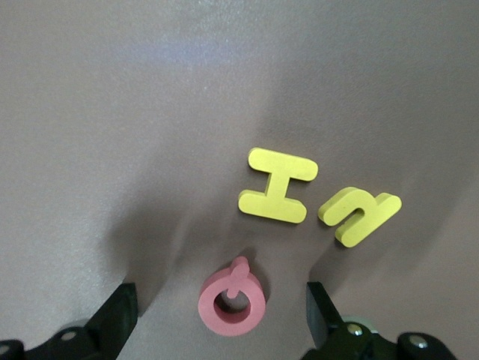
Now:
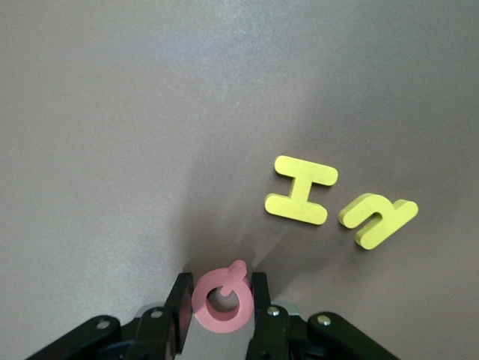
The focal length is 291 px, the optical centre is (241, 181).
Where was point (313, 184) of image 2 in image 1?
[291, 179]
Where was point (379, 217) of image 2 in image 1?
[361, 213]
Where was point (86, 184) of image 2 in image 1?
[31, 183]
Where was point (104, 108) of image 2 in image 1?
[46, 94]
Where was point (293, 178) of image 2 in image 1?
[269, 174]
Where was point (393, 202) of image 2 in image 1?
[375, 197]
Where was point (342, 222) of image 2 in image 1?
[322, 219]
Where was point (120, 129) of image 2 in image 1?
[67, 119]
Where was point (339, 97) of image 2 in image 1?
[319, 81]
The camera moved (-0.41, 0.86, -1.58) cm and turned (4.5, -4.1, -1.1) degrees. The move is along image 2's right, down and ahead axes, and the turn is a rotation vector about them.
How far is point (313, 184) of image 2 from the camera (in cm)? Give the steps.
Match in image 1: (291, 179)
Lens distortion: small
Without the rotation = (291, 179) rotated by (-4.5, 4.1, 1.1) degrees = (313, 203)
Disparity in y = 203 - 184 = 19 px
Pixels from centre = 203 - 181 = 22 px
Depth = (focal length * move down - pixels from centre * move ahead) / disparity = (291 * 0.86 - 22 * (-1.58)) / 19 = (250.26 - (-34.76)) / 19 = 285.02 / 19 = 15.0 cm
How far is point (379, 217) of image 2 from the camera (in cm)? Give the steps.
Match in image 1: (361, 213)
Lens distortion: small
Without the rotation = (361, 213) rotated by (-4.5, 4.1, 1.1) degrees = (387, 240)
Disparity in y = 240 - 217 = 23 px
Pixels from centre = 240 - 181 = 59 px
Depth = (focal length * move down - pixels from centre * move ahead) / disparity = (291 * 0.86 - 59 * (-1.58)) / 23 = (250.26 - (-93.22)) / 23 = 343.48 / 23 = 14.9 cm
